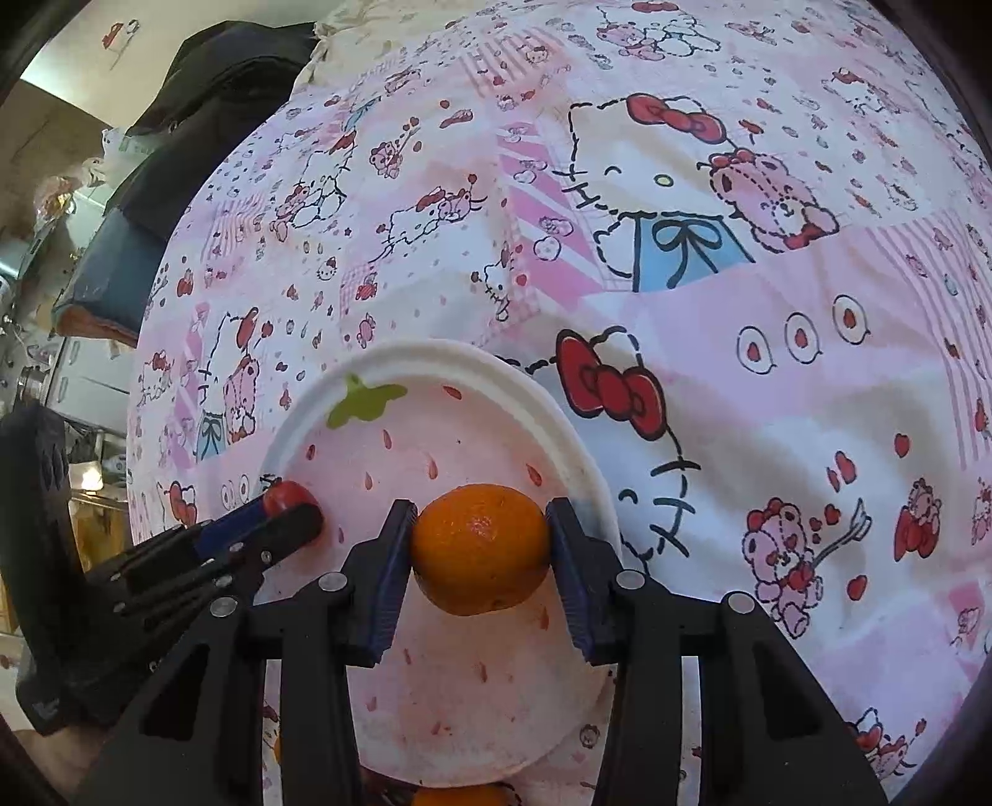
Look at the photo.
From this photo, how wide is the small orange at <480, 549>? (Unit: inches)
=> 1.5 in
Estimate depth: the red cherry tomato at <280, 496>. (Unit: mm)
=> 164 mm
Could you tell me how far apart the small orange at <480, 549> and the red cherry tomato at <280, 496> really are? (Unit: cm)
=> 12.1 cm
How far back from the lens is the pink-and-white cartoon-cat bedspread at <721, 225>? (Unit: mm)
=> 115 mm
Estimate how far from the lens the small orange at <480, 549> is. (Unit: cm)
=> 9.1 cm
